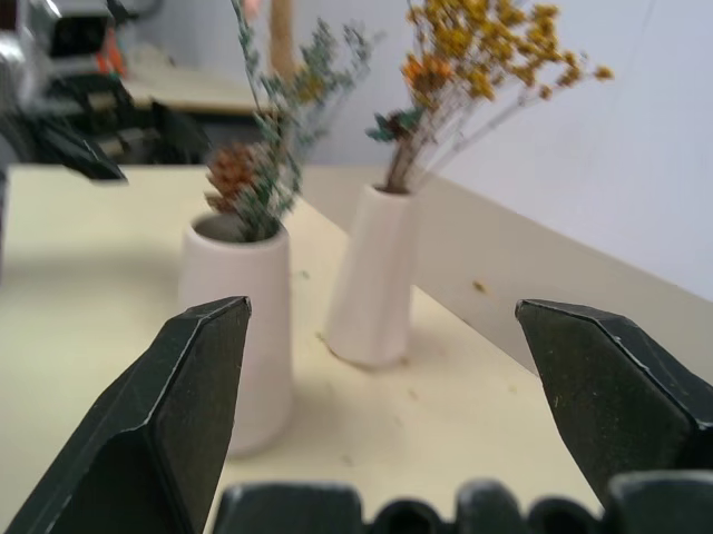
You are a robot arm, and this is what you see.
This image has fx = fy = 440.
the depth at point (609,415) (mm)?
Roughly 72 mm.
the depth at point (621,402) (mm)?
Roughly 69 mm.
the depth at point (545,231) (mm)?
Roughly 749 mm.
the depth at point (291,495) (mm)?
Roughly 48 mm.
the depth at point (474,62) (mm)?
Roughly 287 mm.
